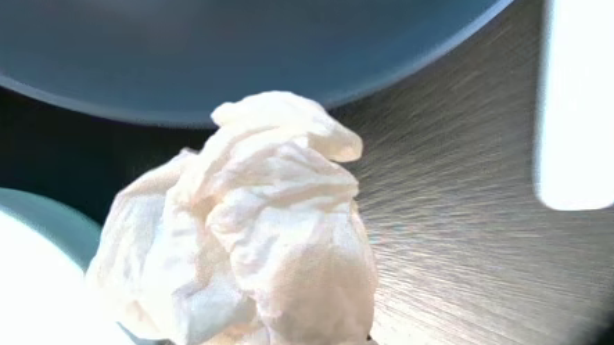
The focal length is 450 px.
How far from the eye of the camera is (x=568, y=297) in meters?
0.161

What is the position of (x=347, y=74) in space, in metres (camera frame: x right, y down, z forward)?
(0.010, -0.025, 0.115)

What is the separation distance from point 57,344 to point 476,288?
5.84 inches

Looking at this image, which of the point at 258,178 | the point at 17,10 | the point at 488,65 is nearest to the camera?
the point at 258,178

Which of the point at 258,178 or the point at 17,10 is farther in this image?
the point at 17,10

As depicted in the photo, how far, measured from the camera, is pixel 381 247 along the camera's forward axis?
15.8cm

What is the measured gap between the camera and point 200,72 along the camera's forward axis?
0.407ft

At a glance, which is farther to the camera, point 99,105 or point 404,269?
point 404,269

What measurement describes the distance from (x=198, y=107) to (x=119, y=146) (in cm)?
5.9

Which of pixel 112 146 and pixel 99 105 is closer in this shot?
pixel 99 105

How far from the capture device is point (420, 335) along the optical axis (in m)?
0.163

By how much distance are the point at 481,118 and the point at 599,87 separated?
0.136 ft

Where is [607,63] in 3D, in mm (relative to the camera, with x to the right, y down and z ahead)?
(102, -37, 148)

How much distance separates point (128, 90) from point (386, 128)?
81 mm

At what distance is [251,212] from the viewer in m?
0.082

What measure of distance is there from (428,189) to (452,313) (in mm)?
48

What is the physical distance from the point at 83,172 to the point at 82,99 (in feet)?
0.194

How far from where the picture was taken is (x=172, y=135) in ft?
0.500

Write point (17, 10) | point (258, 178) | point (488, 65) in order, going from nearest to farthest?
1. point (258, 178)
2. point (17, 10)
3. point (488, 65)

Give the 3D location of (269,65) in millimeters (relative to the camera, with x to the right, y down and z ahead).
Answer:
(-10, -30, 128)

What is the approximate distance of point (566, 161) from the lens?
0.493 feet

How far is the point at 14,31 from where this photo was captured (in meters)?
0.112

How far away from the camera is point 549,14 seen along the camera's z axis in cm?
14.7
